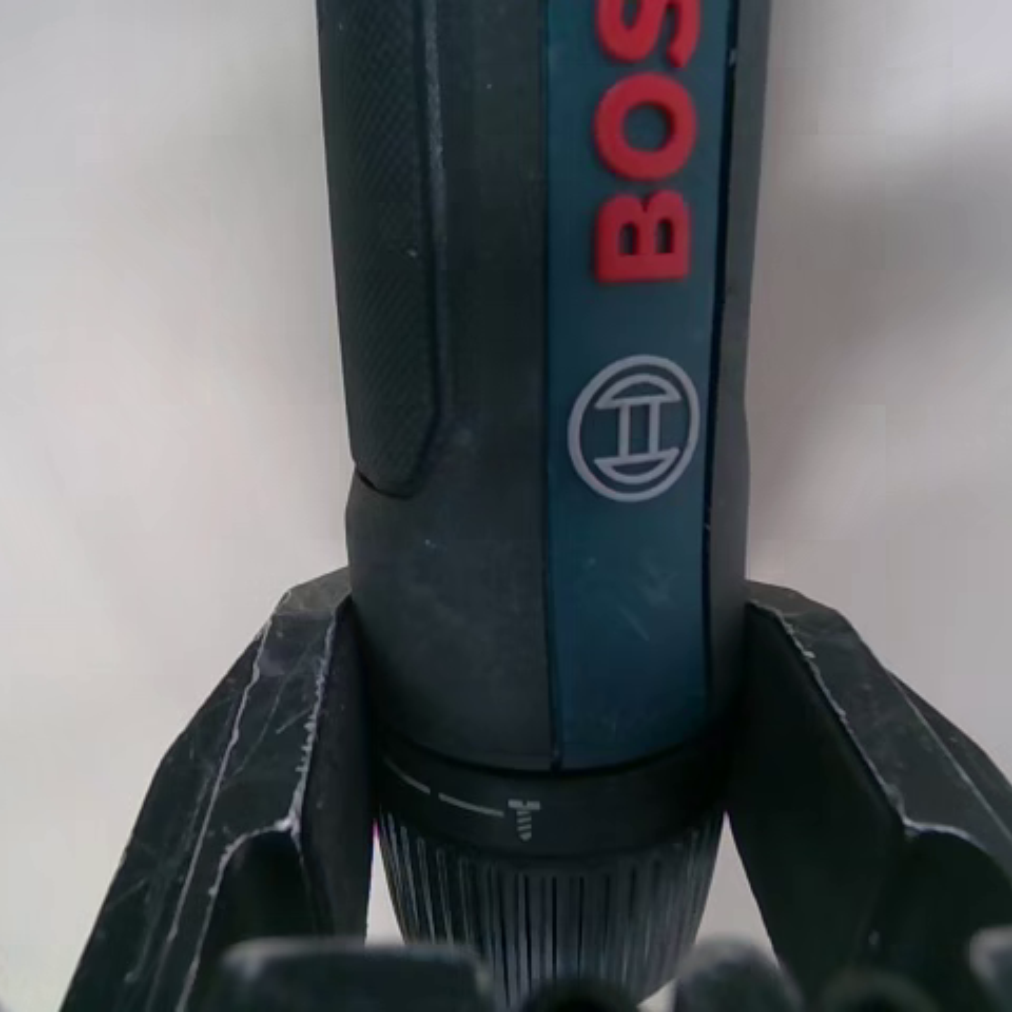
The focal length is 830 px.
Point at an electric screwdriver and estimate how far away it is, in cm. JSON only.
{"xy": [545, 159], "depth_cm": 5.7}
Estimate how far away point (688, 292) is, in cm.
6.2
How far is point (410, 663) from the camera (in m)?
0.073
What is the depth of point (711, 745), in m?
0.077
